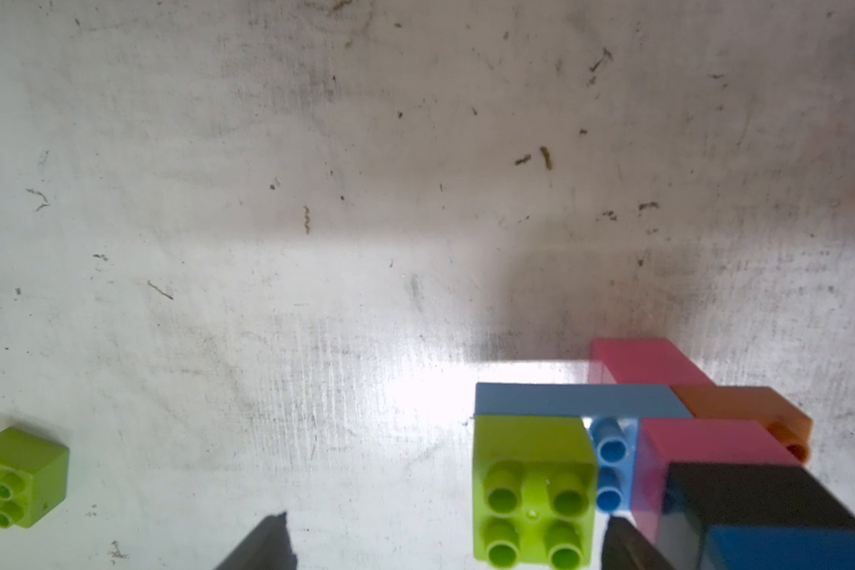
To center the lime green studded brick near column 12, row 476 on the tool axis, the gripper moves 20.0 cm to the left and 6.4 cm down.
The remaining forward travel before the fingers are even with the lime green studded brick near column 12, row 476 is 7.4 cm.
